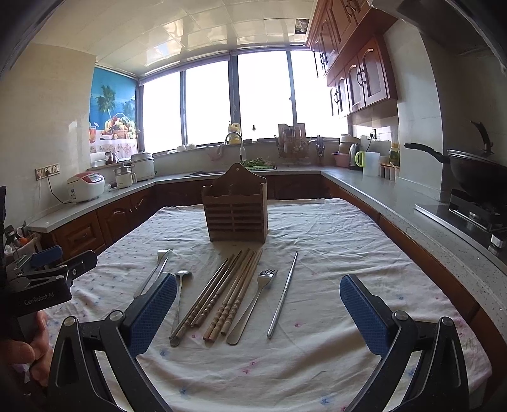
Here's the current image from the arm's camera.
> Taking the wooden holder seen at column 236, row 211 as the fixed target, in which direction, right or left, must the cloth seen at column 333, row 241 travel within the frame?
left
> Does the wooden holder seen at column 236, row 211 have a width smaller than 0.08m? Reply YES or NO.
NO
